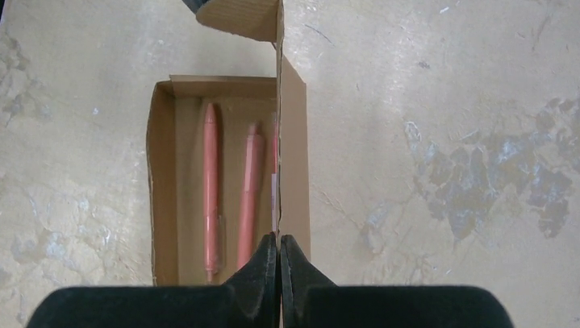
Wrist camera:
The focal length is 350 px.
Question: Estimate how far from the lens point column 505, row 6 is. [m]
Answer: About 0.32 m

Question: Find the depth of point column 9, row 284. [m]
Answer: About 0.29 m

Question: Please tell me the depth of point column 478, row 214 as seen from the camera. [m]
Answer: About 0.32 m

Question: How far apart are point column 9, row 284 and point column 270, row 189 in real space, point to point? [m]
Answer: About 0.24 m

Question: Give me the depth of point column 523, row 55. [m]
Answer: About 0.32 m

